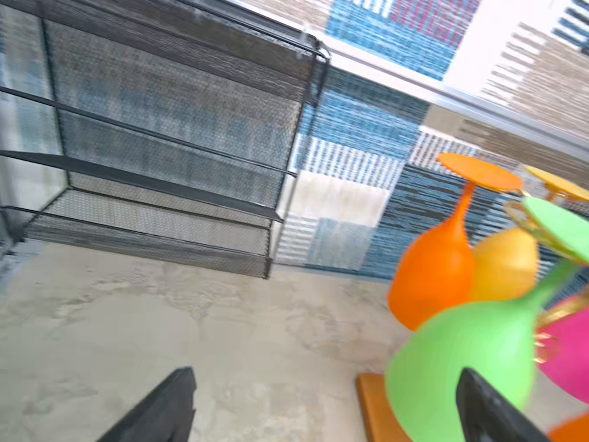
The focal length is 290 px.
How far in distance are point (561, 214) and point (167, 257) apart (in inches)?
21.30

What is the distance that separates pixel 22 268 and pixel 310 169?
0.450m

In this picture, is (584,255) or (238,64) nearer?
(584,255)

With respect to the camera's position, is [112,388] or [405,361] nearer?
[405,361]

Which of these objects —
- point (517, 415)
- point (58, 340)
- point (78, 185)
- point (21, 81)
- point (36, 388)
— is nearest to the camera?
point (517, 415)

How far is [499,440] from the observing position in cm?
7.2

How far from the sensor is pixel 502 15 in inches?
16.24

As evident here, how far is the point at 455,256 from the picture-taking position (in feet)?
0.923

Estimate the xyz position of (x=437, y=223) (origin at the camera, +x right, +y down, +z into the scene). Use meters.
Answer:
(0.321, 0.005, 0.623)

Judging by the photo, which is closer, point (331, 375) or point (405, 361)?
point (405, 361)

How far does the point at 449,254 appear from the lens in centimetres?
28.3

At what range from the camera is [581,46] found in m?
0.441

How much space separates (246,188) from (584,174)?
731 mm

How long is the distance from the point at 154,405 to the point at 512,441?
0.089 metres

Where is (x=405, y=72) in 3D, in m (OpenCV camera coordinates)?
(0.157, -0.196, 0.392)

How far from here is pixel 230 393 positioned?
1.251 feet

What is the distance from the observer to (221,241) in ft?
1.742

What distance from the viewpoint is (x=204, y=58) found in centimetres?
39.0

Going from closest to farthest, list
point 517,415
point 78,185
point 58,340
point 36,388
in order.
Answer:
point 517,415, point 36,388, point 58,340, point 78,185

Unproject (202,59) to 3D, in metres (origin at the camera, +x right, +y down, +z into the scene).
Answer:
(-0.117, -0.197, 0.391)

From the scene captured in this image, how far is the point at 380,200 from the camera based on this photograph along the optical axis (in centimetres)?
58.1

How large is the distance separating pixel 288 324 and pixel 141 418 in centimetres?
43.2

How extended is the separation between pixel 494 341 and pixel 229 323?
1.227 feet
